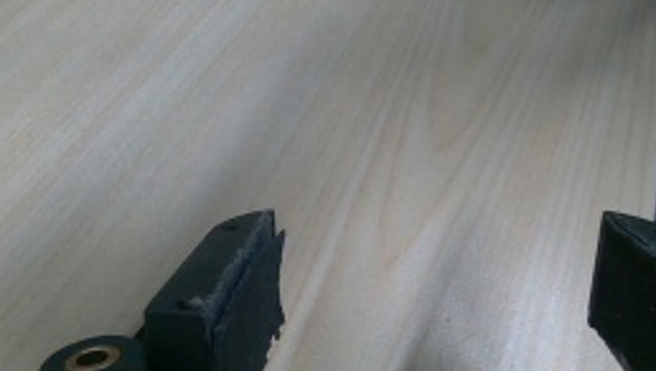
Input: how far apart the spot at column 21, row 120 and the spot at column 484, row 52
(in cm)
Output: 13.4 centimetres
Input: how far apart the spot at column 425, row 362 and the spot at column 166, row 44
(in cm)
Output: 11.2 centimetres
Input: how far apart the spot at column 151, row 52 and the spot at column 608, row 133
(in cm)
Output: 14.0 centimetres
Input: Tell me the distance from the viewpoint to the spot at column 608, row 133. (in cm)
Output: 16.9 centimetres
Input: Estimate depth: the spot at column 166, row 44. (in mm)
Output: 162 millimetres
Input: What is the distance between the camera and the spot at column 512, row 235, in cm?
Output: 14.5 centimetres
